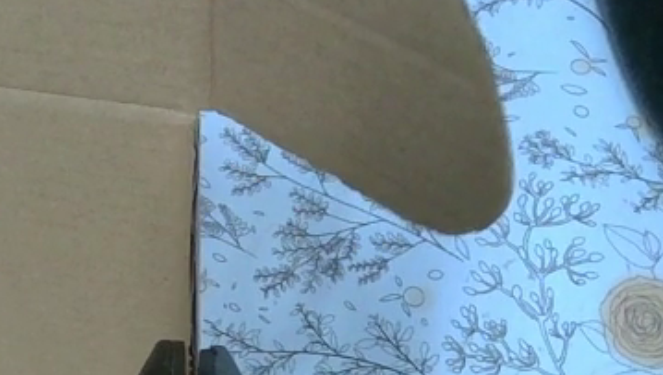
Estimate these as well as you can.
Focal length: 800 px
[INFO] nearer of the spot at pixel (x=130, y=2) and the spot at pixel (x=536, y=91): The spot at pixel (x=130, y=2)
[INFO] nearer of the spot at pixel (x=130, y=78) and the spot at pixel (x=447, y=374): The spot at pixel (x=130, y=78)
[INFO] nearer of the spot at pixel (x=457, y=143) and the spot at pixel (x=586, y=139): The spot at pixel (x=457, y=143)
[INFO] lens-to-spot at pixel (x=283, y=24) distance: 12.2 centimeters
[INFO] real distance the spot at pixel (x=447, y=374) to the spot at pixel (x=130, y=2): 25.8 centimeters
